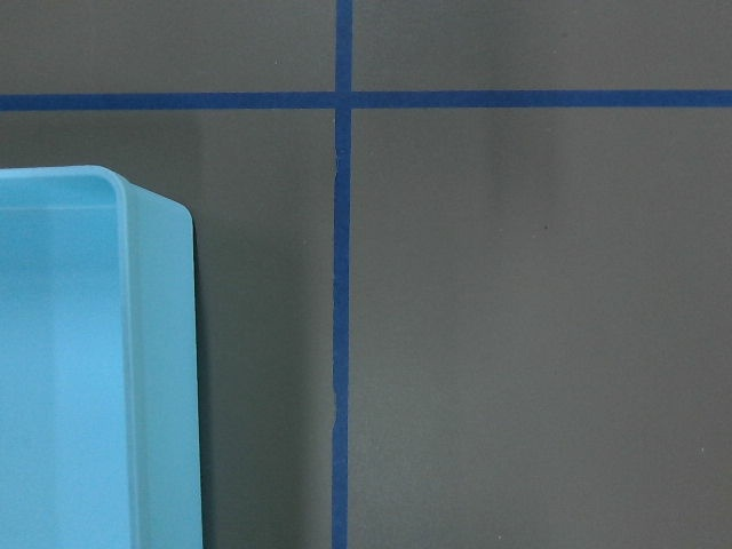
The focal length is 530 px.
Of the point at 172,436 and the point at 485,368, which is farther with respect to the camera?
the point at 485,368

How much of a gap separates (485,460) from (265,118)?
262mm

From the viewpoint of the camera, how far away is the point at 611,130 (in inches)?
12.94

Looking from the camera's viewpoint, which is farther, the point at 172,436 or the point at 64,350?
the point at 64,350

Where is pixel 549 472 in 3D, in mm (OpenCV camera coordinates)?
(119, 130, 342)

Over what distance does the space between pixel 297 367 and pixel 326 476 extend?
0.075m

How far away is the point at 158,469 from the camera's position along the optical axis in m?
0.270

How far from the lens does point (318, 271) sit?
1.117 feet

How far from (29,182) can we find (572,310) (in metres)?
0.312

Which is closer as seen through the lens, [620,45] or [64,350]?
[620,45]

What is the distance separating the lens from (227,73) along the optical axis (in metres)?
0.336

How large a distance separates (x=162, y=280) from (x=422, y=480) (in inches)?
8.13

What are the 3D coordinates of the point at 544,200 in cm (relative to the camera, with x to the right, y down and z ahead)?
(11.3, -4.5, 33.3)

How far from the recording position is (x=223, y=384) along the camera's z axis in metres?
0.346

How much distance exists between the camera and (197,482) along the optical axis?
0.340 meters

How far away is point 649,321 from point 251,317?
10.01 inches

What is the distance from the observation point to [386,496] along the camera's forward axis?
0.347 meters

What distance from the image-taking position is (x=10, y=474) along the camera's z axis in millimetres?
353

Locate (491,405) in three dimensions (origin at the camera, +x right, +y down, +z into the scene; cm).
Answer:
(8.1, 8.6, 34.1)

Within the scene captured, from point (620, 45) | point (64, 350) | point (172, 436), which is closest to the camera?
point (172, 436)

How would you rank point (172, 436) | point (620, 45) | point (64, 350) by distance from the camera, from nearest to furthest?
point (172, 436)
point (620, 45)
point (64, 350)

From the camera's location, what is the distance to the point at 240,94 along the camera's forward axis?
33.6 cm

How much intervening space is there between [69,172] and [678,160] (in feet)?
1.119
